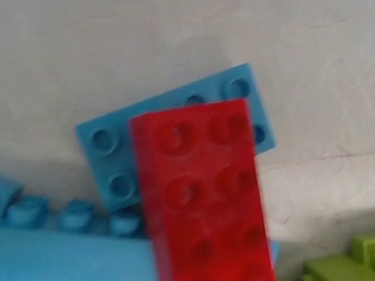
How much greater is the camera distance to the point at (180, 60) than to the point at (263, 251)? Tell me briefly.
Answer: That's about 40 mm.
depth of the long red brick at (204, 215)
Tell me briefly.
Answer: Its depth is about 120 mm.
In terms of depth, which comes first from the camera: the point at (18, 50) or the blue bar at (72, 259)? Tell me briefly.
Answer: The blue bar at (72, 259) is the nearer one.
Find the depth of the point at (225, 199). Tell me briefly.
Answer: Estimated at 122 mm.
400 mm — is the point at (360, 241) closer than that to the camera? True or false?
Answer: True
